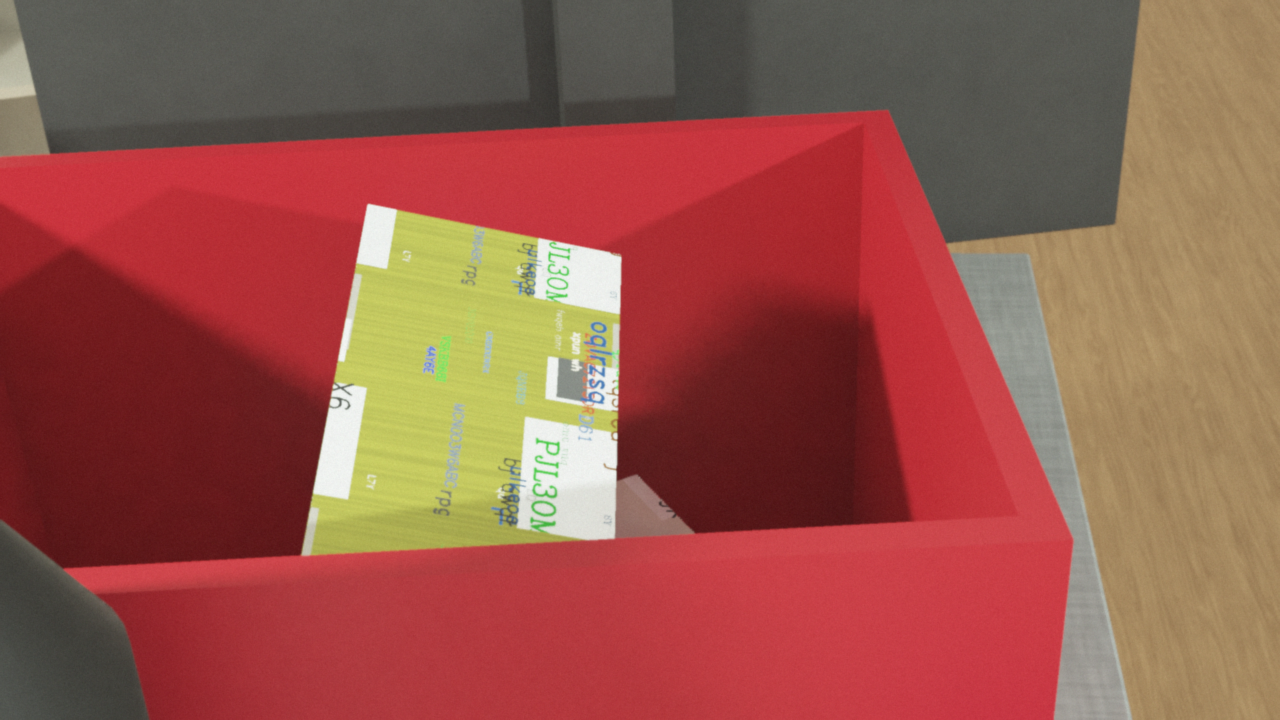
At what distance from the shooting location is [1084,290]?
266.3 centimetres

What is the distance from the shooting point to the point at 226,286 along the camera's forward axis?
0.72 meters

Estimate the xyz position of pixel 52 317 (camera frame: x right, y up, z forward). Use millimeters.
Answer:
(-253, 18, 725)

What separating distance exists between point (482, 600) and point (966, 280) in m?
0.65

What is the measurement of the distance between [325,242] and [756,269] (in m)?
0.18

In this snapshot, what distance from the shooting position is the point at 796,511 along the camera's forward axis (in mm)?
792

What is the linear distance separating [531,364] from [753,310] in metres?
0.19

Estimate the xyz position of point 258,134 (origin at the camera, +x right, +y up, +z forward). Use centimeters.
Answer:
(-18.8, 11.1, 83.1)

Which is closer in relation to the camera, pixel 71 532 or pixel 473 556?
pixel 473 556

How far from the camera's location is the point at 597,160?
0.70 m

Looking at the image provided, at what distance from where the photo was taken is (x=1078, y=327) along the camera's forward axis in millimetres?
2563

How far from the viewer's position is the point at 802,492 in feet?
2.58

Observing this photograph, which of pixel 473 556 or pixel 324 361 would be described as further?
pixel 324 361

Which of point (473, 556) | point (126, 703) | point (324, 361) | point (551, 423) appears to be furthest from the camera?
point (324, 361)

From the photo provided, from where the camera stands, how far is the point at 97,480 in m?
0.77

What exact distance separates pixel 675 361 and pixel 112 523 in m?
0.27

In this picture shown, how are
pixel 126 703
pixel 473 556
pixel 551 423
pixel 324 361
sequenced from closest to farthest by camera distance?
pixel 126 703 < pixel 473 556 < pixel 551 423 < pixel 324 361

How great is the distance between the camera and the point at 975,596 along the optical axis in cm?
45.4

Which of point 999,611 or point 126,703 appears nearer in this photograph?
point 126,703

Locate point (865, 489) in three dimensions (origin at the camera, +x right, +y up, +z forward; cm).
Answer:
(10.0, -5.7, 74.8)

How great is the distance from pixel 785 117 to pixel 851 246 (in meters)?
0.06

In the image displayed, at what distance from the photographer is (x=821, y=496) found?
31.02 inches

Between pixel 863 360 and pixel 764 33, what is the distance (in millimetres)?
203
